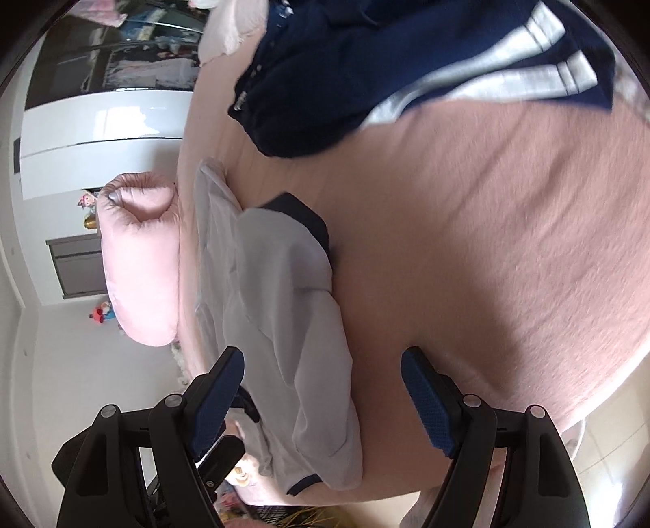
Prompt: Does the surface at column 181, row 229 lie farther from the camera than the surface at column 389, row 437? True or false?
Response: true

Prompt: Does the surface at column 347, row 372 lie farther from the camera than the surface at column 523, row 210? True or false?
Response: true

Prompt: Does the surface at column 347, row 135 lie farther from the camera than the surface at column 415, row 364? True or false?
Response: true

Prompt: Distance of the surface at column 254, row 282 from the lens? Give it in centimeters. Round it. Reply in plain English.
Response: It's roughly 15cm from the lens.

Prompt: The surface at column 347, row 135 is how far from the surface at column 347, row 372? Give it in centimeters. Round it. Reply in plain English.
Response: It's about 14cm.

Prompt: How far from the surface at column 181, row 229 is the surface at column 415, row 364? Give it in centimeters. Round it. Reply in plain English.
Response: Estimated: 94cm.

